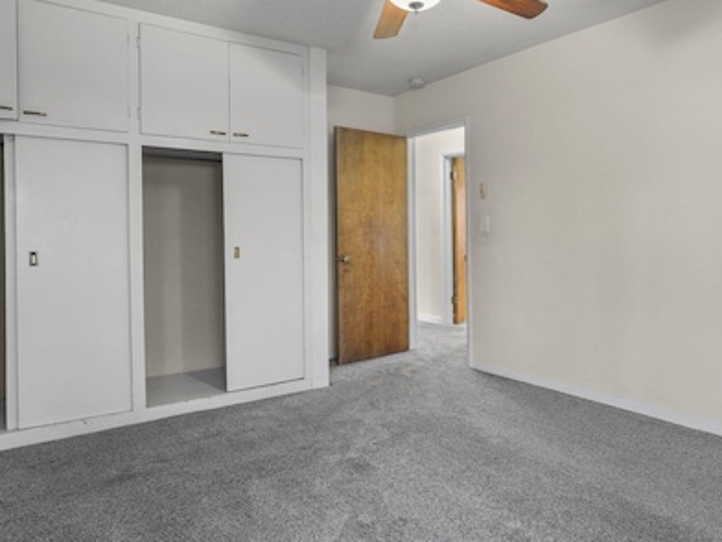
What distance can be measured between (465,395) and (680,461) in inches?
57.8

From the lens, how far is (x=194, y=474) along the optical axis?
2700 millimetres

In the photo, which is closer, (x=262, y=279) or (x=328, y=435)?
(x=328, y=435)

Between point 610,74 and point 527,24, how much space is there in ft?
2.04

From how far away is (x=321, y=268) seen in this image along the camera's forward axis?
4.08m

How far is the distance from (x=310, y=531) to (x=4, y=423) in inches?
83.2

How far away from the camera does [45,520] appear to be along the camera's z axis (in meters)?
2.34

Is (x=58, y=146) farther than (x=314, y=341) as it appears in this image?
No

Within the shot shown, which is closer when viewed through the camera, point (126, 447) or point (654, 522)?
point (654, 522)

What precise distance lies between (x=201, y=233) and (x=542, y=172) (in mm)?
2608

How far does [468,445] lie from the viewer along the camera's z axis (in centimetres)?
291

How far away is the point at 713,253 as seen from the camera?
2897 millimetres

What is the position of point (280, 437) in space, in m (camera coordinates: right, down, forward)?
(-0.43, 0.92, 3.13)

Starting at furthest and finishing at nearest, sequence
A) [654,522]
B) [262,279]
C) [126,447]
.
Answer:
[262,279] > [126,447] > [654,522]

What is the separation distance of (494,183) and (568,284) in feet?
3.34

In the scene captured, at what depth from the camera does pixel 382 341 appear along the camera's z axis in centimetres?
503

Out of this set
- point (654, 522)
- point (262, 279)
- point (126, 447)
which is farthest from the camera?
point (262, 279)

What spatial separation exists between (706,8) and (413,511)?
3015 mm

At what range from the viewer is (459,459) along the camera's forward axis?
272 cm

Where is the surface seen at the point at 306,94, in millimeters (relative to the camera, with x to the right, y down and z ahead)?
(-383, -1278, 3965)

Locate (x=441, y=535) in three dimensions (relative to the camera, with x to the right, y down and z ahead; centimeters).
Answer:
(30, 97, 206)

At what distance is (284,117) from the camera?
3.88 meters

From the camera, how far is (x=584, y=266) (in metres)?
3.59
